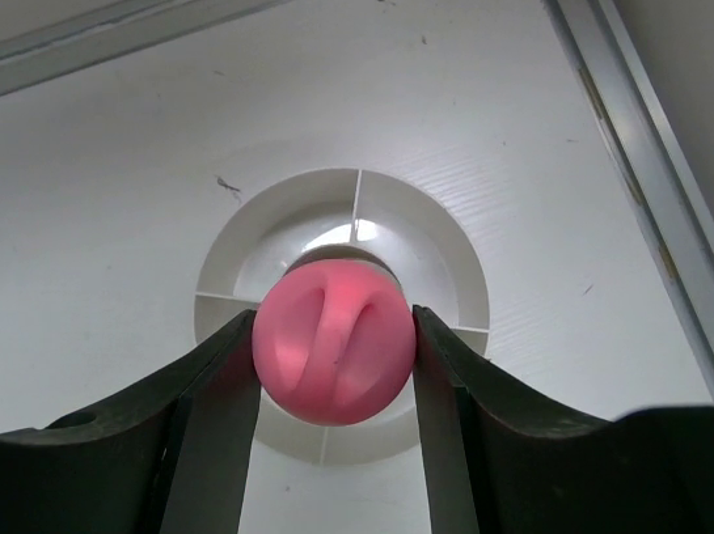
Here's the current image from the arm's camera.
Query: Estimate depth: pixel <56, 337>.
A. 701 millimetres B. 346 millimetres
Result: B
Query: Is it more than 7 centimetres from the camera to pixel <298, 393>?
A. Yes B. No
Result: A
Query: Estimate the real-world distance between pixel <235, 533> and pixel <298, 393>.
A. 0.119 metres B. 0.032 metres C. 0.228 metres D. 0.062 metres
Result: B
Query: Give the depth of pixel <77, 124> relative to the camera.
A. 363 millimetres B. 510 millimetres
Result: A
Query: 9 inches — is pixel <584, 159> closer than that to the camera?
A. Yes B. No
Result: B
